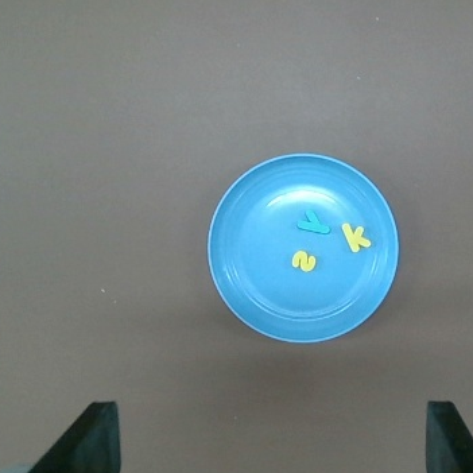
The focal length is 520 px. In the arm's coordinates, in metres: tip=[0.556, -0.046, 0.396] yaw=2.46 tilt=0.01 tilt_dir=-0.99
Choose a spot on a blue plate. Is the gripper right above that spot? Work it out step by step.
Blue plate: pixel (301, 237)
Spot straight below the gripper: (303, 243)
Offset right in the picture ≈ -0.001 m
Offset up in the picture ≈ 0.007 m
Picture right, in the arm's axes = (cos(yaw), sin(yaw)) = (cos(2.46), sin(2.46)) = (-0.777, 0.630)
Picture up, in the arm's axes = (-sin(yaw), cos(yaw)) = (-0.630, -0.777)
Move = offset right × picture right + offset up × picture up = -0.001 × (-0.777, 0.630) + 0.007 × (-0.630, -0.777) = (-0.004, -0.006) m
New position = tip + move = (0.556, -0.046) + (-0.004, -0.006) = (0.552, -0.052) m
Distance to move = √((-0.004)² + (-0.006)²) = 0.007 m
Lined up (within 0.02 m)? 0.007 < 0.02, so yes
